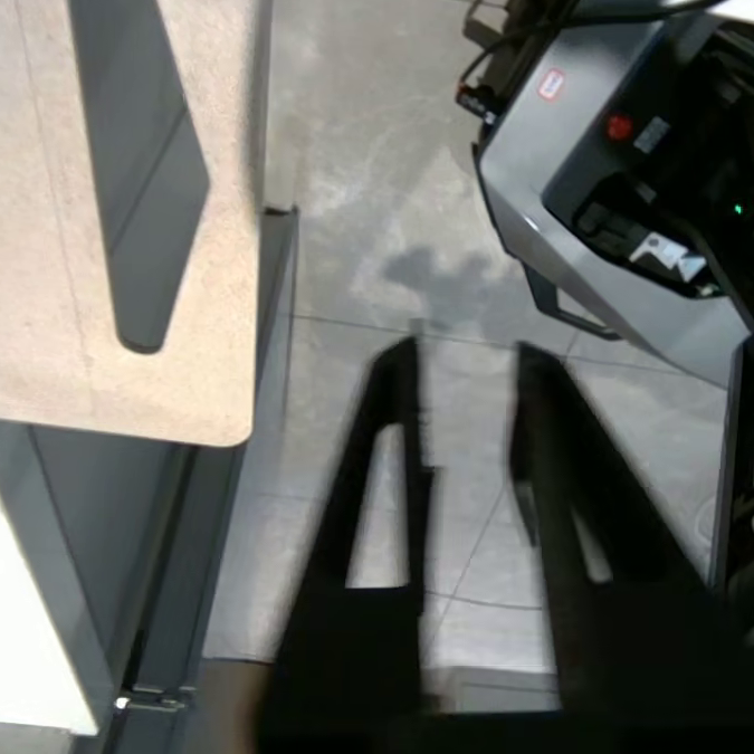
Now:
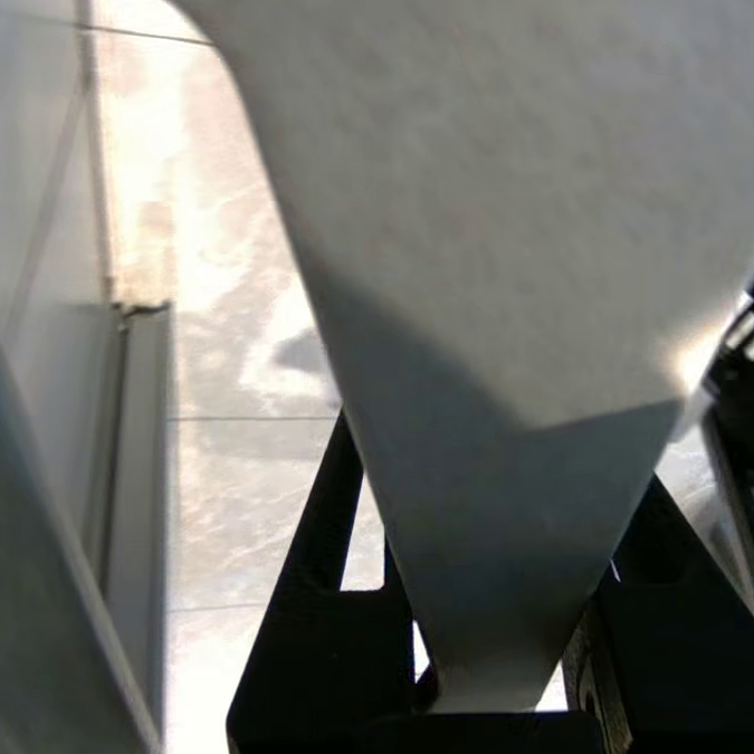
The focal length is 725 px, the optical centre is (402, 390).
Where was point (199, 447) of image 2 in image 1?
[310, 344]
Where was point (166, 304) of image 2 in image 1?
[295, 209]
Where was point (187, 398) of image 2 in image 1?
[303, 297]
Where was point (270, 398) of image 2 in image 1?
[376, 308]
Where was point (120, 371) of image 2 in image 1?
hidden
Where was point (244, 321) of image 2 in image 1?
[359, 233]
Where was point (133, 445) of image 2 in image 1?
hidden
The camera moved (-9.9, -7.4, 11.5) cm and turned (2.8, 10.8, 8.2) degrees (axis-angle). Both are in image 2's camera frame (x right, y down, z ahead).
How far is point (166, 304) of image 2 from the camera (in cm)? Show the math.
In image 1: (295, 209)
Lens distortion: small
Without the rotation = (295, 209) rotated by (-2.8, -10.8, -8.2) degrees = (128, 266)
Disparity in x = 128 - 166 = -38 px
Pixels from centre = 128 - 402 = -274 px
Depth = (focal length · move right - pixels from centre · move ahead) / disparity = (725 · (-9.9) - (-274) · 11.5) / (-38) = (-7177.5 - (-3151)) / (-38) = -4026.5 / (-38) = 106.0 cm
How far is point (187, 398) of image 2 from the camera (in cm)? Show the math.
In image 1: (303, 297)
Lens distortion: small
Without the rotation = (303, 297) rotated by (-2.8, -10.8, -8.2) degrees = (149, 355)
Disparity in y = 355 - 398 = -43 px
Pixels from centre = 355 - 390 = -35 px
Depth = (focal length · move down - pixels from centre · move ahead) / disparity = (725 · (-7.4) - (-35) · 11.5) / (-43) = (-5365 - (-402.5)) / (-43) = -4962.5 / (-43) = 115.4 cm
